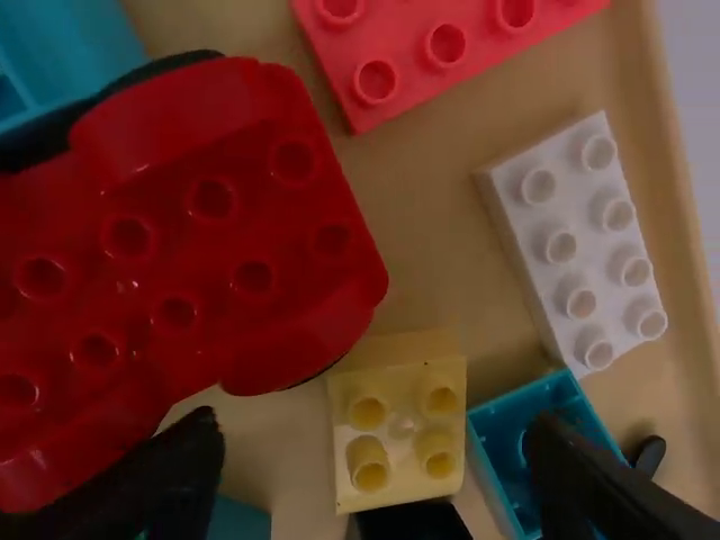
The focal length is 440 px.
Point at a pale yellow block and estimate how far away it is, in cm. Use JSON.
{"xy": [398, 407], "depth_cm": 10.1}
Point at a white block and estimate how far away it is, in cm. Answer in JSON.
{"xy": [558, 201], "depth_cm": 11.0}
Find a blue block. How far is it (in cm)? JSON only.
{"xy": [498, 422], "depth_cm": 11.8}
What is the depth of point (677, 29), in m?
0.113
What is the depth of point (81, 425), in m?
0.080
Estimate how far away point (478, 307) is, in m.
0.121
